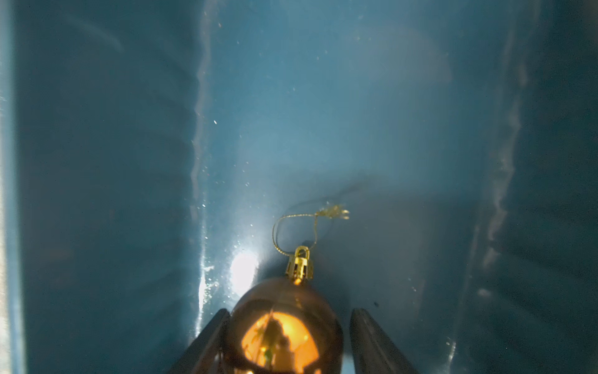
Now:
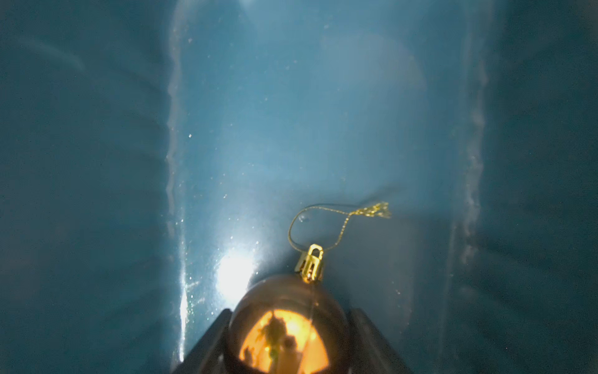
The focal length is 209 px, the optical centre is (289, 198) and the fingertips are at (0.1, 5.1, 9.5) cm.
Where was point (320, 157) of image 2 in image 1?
[344, 150]
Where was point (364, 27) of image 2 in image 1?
[400, 23]
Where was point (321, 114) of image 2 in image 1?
[349, 108]
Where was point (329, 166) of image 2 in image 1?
[354, 160]
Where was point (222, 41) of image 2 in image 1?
[252, 28]
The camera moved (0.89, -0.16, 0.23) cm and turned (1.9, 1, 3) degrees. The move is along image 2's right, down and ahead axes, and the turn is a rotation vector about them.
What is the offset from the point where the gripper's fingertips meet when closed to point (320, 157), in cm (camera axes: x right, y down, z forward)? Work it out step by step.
Match in image 1: (344, 150)
Lens distortion: small
Corrected for the turn = (344, 150) rotated by (-1.9, -1, -3) degrees = (337, 155)
Parallax in x = 337 − 320 = 17 px
Pixels from centre = 337 − 289 = 48 px
Depth = (focal length × move right − pixels from centre × move ahead) / parallax = (209 × 0.89 − 48 × 0.23) / 17 = (186.01 − 11.04) / 17 = 174.97 / 17 = 10.3 cm
Right of the camera = (x − centre x) × depth / focal length = (320 − 289) × 10.3 / 209 = 1.5 cm
Down from the camera = (y − centre y) × depth / focal length = (157 − 198) × 10.3 / 209 = -2.0 cm
From the fingertips = (right, down, depth) − fingertips = (1.5, -2.0, 10.3) − (0.1, 5.1, 9.5) = (1.4, -7.1, 0.8) cm
Between the fingers? no
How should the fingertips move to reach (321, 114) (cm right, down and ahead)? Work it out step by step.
Match in image 1: (349, 108)
Lens distortion: small
Corrected for the turn = (349, 108) rotated by (-1.9, -1, -3) degrees = (340, 114)
Parallax in x = 340 − 321 = 19 px
Pixels from centre = 340 − 289 = 51 px
Depth = (focal length × move right − pixels from centre × move ahead) / parallax = (209 × 0.89 − 51 × 0.23) / 19 = (186.01 − 11.73) / 19 = 174.28 / 19 = 9.2 cm
Right of the camera ≈ 1.4 cm
Down from the camera ≈ -3.4 cm
From the fingertips = (right, down, depth) − fingertips = (1.4, -3.4, 9.2) − (0.1, 5.1, 9.5) = (1.3, -8.5, -0.3) cm
Between the fingers? no
